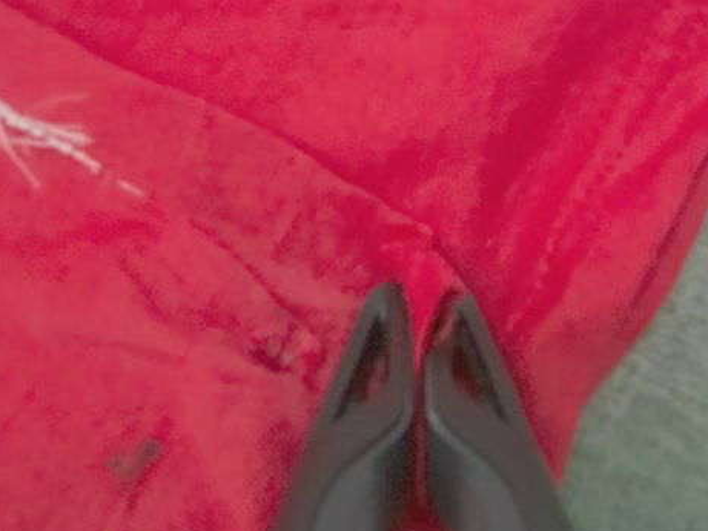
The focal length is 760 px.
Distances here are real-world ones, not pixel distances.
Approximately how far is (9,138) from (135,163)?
0.02 metres

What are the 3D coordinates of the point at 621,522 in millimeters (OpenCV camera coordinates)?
(33, 32, 92)

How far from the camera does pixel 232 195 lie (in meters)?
0.10

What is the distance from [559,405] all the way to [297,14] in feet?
0.22

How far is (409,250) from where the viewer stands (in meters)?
0.10

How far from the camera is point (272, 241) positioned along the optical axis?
10.3 centimetres

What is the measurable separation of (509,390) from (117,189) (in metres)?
0.06

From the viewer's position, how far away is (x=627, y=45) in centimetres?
10.4

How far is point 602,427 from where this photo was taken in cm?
9.4

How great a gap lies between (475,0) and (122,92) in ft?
0.17

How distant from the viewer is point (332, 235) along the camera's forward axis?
0.334ft

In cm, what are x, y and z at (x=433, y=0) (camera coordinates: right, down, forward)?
(1.2, -3.9, 11.0)

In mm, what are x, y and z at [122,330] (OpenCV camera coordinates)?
(-31, 9, 102)

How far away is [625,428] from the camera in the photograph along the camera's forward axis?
0.09 m

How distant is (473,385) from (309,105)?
0.156 ft

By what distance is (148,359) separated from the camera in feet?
0.33

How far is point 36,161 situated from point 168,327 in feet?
0.10

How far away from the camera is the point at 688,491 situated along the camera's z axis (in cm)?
9.1
